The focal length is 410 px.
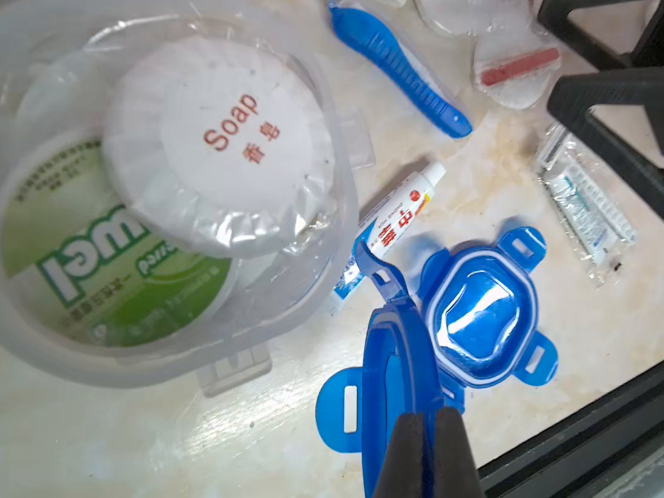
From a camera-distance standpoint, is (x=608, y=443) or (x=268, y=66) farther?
(x=608, y=443)

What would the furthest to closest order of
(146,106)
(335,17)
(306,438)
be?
1. (306,438)
2. (335,17)
3. (146,106)

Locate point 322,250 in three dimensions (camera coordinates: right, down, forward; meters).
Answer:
(-0.001, 0.000, 0.103)

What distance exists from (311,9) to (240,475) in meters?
0.24

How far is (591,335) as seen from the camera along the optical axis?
28.8 centimetres

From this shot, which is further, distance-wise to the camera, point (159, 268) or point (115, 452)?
point (115, 452)

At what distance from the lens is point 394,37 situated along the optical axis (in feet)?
0.73

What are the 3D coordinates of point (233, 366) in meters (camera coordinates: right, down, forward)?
(-0.049, 0.057, 0.239)

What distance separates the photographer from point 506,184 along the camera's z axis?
0.864ft

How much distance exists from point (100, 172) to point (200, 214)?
0.02 m

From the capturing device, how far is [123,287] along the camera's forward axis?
3.79 inches

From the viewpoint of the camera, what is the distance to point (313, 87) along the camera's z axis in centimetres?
10.2

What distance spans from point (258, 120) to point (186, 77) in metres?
0.01

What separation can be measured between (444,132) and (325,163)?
174 millimetres

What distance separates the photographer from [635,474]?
0.984 ft

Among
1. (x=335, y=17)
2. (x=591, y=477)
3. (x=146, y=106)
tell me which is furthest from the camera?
(x=591, y=477)

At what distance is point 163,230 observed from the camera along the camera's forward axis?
0.285 feet

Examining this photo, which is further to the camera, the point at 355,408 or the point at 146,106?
the point at 355,408

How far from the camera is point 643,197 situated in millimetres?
145

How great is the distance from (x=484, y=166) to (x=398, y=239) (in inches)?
3.05

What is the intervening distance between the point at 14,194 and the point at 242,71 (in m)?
0.05

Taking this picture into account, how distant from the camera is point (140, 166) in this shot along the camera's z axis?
8.3cm

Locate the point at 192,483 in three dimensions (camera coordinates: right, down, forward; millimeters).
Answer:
(-67, 111, 240)
